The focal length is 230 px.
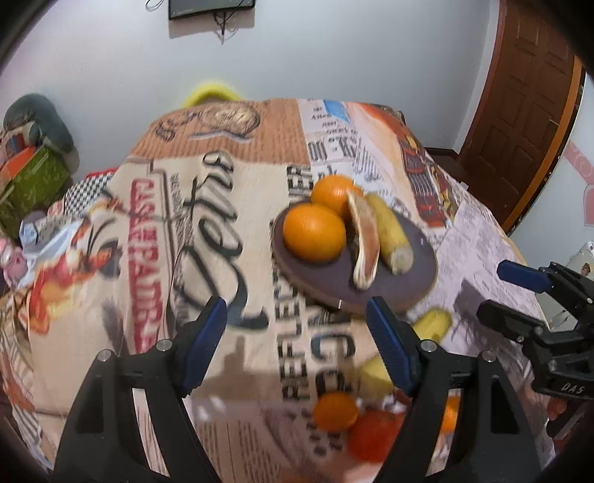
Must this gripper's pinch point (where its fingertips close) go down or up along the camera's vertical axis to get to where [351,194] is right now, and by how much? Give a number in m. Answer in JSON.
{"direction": "up", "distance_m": 0.082}

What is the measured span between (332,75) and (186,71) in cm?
78.4

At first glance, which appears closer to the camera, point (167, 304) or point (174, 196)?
point (167, 304)

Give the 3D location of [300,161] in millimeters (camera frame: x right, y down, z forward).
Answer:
(6, -133, 374)

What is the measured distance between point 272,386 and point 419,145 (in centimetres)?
56.0

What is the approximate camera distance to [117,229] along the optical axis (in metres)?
0.216

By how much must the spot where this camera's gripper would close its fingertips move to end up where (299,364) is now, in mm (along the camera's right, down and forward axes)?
(2, 70, 41)

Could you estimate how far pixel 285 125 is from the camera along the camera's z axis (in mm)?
426

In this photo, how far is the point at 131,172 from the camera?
0.272 meters

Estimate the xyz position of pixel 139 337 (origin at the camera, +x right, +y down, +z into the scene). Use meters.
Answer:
(-0.150, 0.094, 0.164)

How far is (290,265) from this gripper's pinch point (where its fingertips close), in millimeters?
82

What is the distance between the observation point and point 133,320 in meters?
0.168

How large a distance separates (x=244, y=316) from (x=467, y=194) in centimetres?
46.9

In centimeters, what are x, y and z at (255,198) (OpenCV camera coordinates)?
(-5.8, -5.6, 30.8)

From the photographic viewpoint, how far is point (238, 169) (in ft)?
1.076

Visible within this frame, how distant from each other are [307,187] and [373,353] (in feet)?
0.796

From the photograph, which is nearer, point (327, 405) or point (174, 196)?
point (327, 405)

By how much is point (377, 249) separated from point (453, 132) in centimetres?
218.6

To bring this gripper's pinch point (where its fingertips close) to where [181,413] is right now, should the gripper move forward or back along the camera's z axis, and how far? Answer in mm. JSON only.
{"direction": "back", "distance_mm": 88}

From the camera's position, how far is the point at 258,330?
0.618 feet

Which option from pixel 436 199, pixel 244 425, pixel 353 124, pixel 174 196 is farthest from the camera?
pixel 353 124

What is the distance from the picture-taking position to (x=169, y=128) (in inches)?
13.47

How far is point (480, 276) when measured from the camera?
239 mm

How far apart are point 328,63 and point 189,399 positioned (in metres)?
1.399

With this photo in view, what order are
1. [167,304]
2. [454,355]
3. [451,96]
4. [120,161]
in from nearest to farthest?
[454,355], [167,304], [120,161], [451,96]

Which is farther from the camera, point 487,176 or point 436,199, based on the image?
point 487,176

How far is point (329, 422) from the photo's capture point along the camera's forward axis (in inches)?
4.85
